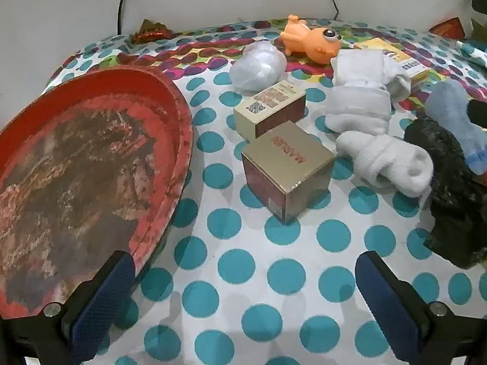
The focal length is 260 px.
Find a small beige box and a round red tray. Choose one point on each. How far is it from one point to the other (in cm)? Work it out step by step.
Small beige box: pixel (280, 104), depth ≈ 21.2 cm
Round red tray: pixel (83, 177), depth ≈ 22.6 cm
Difference across the image ≈ 19.9 cm
Depth difference = 22.6 - 21.2 = 1.4 cm
Total distance = sqrt(difference across the image^2 + depth difference^2) = sqrt(19.9^2 + 1.4^2) = 19.9 cm
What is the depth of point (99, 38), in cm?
39.7
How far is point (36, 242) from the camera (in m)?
0.185
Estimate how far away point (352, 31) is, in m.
0.352
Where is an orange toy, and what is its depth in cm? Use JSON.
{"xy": [320, 42], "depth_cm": 26.0}
